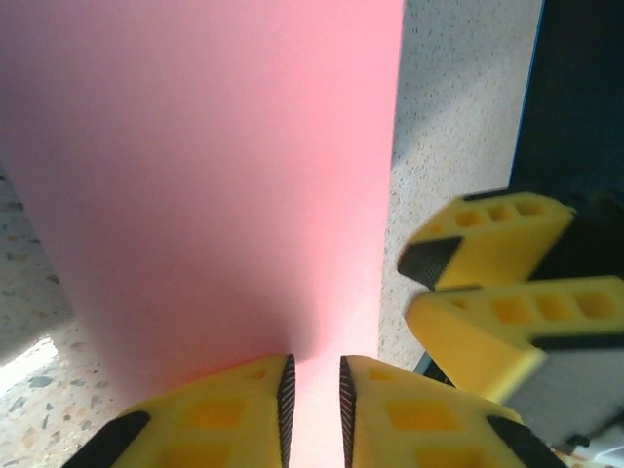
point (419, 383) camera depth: 7.3 cm
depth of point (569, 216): 13.8 cm
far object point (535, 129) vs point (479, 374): point (535, 129)
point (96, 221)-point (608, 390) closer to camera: point (96, 221)
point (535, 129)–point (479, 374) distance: 58.6 cm
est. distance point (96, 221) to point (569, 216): 15.3 cm
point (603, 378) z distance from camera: 10.2 cm
